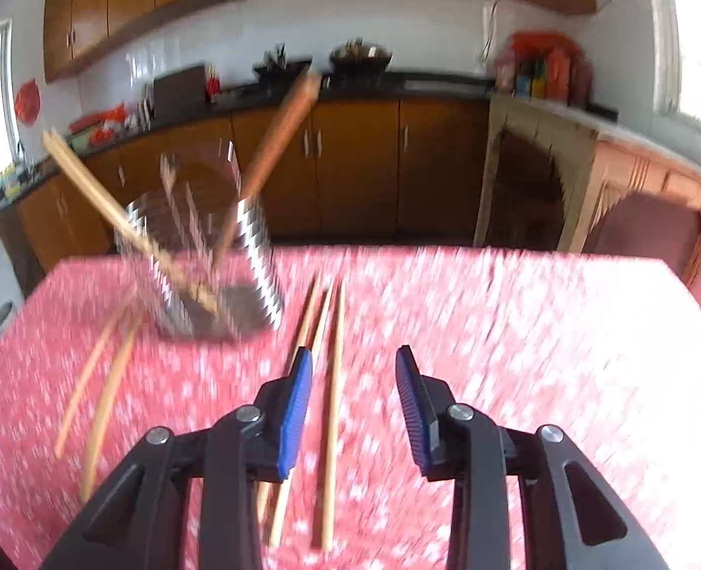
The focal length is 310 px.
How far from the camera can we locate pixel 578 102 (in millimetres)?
1117

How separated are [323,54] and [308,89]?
1.778 m

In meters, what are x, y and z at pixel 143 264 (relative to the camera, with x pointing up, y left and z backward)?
(0.019, 0.199, -0.248)

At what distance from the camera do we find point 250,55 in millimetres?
1404

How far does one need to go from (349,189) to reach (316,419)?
4.289 ft

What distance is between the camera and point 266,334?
0.954ft

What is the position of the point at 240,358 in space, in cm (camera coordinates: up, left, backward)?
(-6.9, 10.4, -27.1)

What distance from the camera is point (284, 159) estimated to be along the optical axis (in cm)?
131.4

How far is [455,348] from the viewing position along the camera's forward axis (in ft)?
0.889

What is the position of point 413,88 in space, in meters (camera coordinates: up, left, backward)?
(0.937, -0.300, -1.234)

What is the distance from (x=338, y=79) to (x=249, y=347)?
1.479 m

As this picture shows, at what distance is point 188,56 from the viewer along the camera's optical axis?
4.501 feet

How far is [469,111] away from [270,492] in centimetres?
142.3

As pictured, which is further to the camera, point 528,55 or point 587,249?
point 528,55

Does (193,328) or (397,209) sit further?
(397,209)

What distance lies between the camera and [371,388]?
0.243 m

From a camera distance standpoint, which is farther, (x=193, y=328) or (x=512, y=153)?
(x=512, y=153)

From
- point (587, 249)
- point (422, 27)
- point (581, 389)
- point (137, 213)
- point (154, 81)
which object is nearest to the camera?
point (581, 389)

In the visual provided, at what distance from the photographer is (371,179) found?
4.480 feet

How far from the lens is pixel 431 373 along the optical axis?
0.825 feet

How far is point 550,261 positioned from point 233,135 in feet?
4.483

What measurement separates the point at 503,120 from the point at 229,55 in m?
1.608

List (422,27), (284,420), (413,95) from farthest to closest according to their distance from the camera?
(422,27), (413,95), (284,420)
